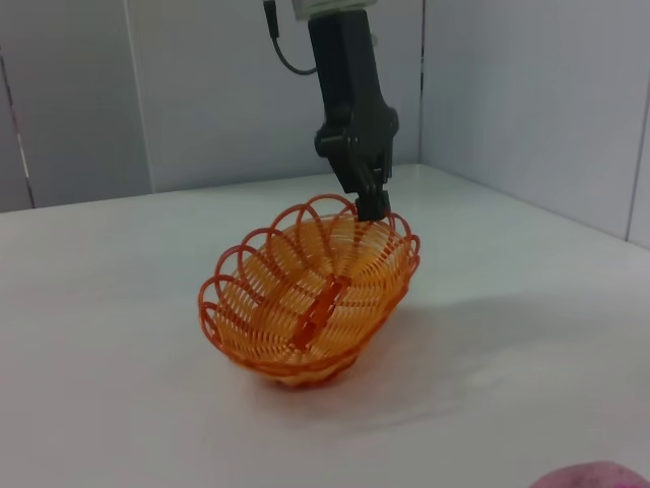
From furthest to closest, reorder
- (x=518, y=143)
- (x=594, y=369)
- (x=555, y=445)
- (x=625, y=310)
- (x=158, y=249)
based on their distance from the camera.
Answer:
1. (x=518, y=143)
2. (x=158, y=249)
3. (x=625, y=310)
4. (x=594, y=369)
5. (x=555, y=445)

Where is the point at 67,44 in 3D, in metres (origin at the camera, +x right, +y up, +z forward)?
(-0.369, 0.282, 0.868)

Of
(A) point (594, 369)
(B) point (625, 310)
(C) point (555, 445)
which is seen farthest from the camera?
(B) point (625, 310)

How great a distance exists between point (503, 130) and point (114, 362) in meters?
0.515

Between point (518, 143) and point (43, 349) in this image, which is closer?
point (43, 349)

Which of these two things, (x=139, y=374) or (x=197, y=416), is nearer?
(x=197, y=416)

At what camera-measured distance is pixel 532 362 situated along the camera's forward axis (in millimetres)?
389

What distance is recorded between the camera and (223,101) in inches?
31.36

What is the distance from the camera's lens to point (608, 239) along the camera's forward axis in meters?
0.591

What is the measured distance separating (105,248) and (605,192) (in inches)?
19.18

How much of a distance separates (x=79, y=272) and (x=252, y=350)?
0.822ft

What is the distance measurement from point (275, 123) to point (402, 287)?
0.479 metres

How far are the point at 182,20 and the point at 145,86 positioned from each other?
0.091 meters

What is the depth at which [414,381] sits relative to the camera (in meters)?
0.372

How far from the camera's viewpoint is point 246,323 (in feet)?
1.276

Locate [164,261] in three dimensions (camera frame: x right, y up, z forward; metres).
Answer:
(-0.154, -0.015, 0.567)

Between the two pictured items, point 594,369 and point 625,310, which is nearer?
point 594,369

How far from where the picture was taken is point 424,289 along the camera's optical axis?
0.494 metres

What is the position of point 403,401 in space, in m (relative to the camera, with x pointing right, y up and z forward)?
(0.041, -0.089, 0.353)

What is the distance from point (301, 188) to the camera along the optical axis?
79.5cm

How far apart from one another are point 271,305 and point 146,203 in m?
0.395

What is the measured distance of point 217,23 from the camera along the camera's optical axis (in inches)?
30.09

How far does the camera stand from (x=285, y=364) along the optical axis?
13.86 inches
